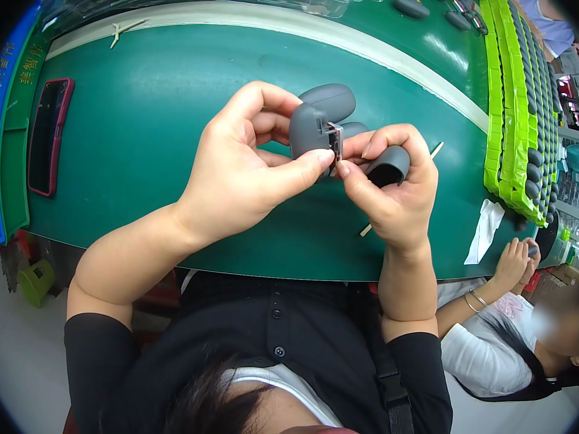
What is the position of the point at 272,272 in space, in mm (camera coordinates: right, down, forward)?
(-21, 67, 266)

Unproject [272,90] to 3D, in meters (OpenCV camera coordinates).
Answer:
(-0.012, -0.086, 0.134)

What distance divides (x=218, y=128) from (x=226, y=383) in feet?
0.629

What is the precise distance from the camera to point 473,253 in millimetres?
346

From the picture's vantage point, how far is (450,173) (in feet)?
0.944

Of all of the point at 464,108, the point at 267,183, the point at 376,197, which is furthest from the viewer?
the point at 464,108

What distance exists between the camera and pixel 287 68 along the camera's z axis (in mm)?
205

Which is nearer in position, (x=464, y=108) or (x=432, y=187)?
(x=432, y=187)

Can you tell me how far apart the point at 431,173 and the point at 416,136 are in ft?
0.100

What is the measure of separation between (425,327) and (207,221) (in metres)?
0.310

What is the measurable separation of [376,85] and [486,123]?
0.268m

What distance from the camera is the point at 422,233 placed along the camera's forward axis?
0.172 metres

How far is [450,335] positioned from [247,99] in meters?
0.521

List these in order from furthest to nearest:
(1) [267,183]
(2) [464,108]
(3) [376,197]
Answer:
(2) [464,108] > (3) [376,197] > (1) [267,183]

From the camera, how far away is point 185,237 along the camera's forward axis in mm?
145

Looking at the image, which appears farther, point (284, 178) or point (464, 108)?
point (464, 108)

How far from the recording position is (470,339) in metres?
0.286

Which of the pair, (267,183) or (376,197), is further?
(376,197)

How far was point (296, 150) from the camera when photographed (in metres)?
0.154

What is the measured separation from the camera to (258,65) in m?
0.199

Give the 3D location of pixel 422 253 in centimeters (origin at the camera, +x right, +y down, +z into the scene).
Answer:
(13.8, 3.7, 19.9)

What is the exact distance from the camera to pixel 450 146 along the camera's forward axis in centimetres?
27.0

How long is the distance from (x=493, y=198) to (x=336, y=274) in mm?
378
